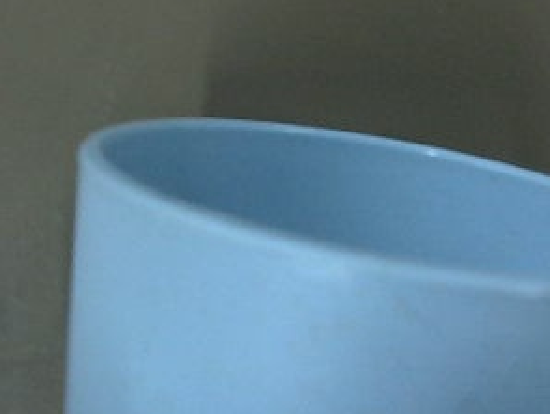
(1) quick check: point [526, 10] or point [427, 329] closer to cam?
Solution: Point [427, 329]
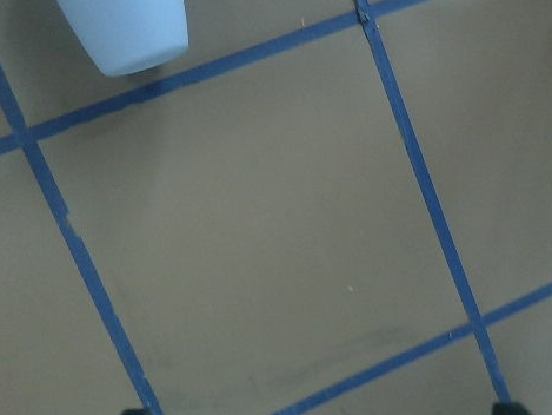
(2) quick check: point [106, 25] or point [326, 244] closer to cam?
Solution: Point [106, 25]
